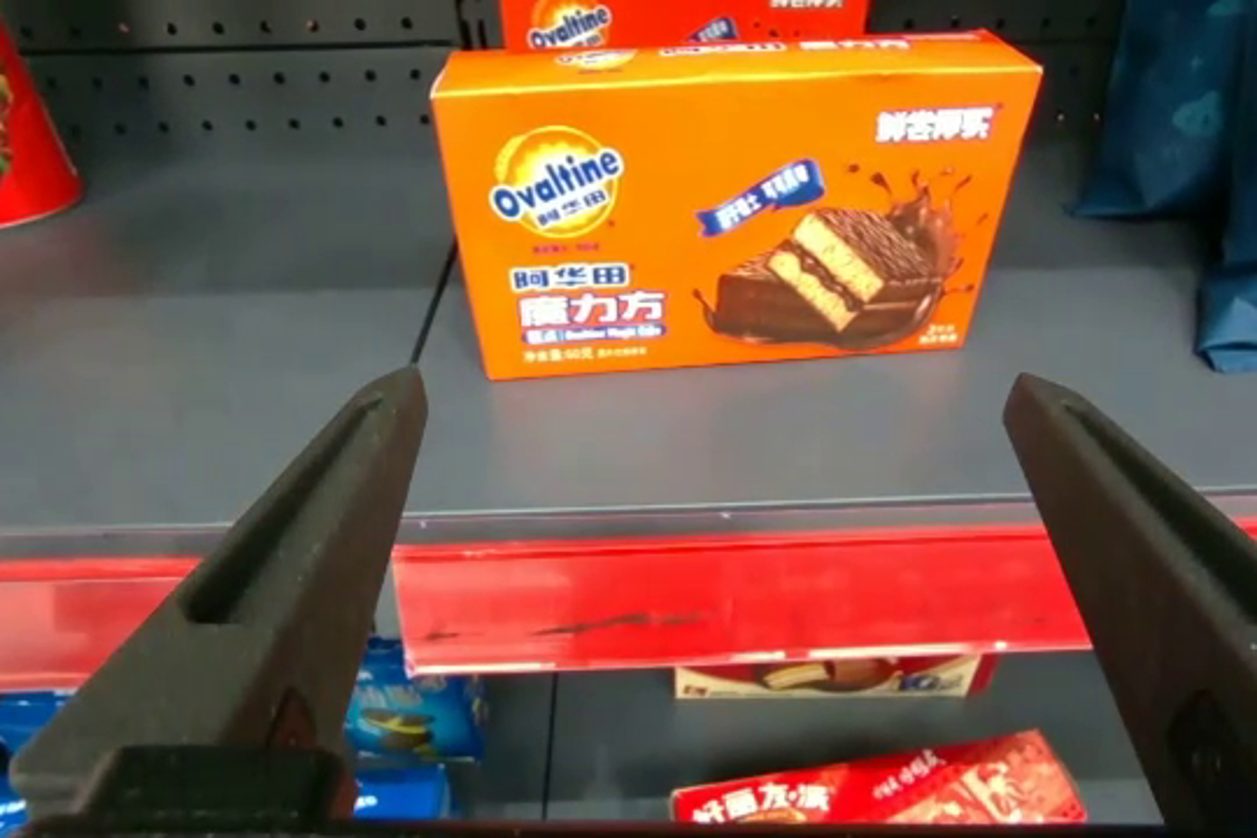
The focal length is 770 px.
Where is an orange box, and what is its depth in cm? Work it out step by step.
Pixel: (718, 199)
Edge pixels: (453, 217), (1009, 190)
Size in pixels = √((1009 − 453)² + (217 − 190)²) = 557 px
True size ≈ 17.6 cm
Depth = focal length × true size / size in pixels = 770 × 17.6 / 557 = 24.3 cm
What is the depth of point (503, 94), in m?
0.214
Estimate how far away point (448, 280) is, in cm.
33.3
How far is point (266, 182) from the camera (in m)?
0.414
